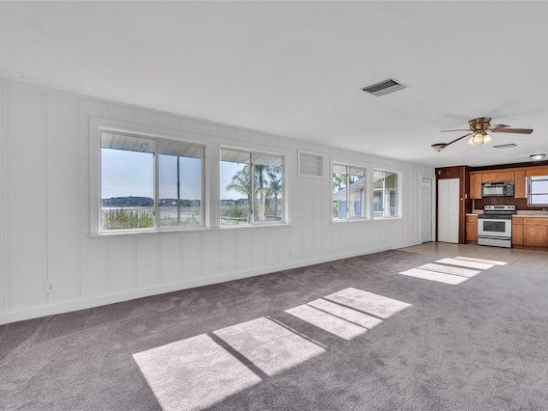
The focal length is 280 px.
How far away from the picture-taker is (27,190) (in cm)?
303

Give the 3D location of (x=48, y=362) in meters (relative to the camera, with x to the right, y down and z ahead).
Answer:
(-1.74, 1.21, 2.22)

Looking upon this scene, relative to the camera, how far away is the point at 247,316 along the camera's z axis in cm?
311

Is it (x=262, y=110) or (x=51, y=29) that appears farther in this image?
(x=262, y=110)

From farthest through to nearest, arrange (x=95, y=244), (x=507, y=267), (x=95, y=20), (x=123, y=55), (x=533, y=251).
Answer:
(x=533, y=251) → (x=507, y=267) → (x=95, y=244) → (x=123, y=55) → (x=95, y=20)

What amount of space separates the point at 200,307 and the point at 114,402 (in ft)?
5.32

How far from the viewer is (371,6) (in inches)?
70.5

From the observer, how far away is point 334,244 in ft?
20.3

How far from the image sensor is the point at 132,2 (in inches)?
70.7

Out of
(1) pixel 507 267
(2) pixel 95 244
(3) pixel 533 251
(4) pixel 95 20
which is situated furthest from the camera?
(3) pixel 533 251

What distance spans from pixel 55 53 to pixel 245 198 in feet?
10.1

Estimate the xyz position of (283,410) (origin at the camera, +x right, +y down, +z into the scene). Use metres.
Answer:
(0.06, 1.22, 1.70)

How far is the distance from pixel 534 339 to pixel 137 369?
3.41 metres

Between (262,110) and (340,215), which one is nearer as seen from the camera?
(262,110)

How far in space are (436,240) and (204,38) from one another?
31.4 ft

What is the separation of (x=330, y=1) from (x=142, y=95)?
243 cm

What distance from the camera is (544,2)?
1.73 m

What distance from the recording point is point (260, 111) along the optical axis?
12.6 ft

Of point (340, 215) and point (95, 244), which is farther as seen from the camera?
point (340, 215)

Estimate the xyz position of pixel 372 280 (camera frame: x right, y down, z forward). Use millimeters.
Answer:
(1590, 1198, 4545)

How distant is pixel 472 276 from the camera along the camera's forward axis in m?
4.80

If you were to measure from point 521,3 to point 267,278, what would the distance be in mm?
4164

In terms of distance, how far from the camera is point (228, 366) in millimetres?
2174
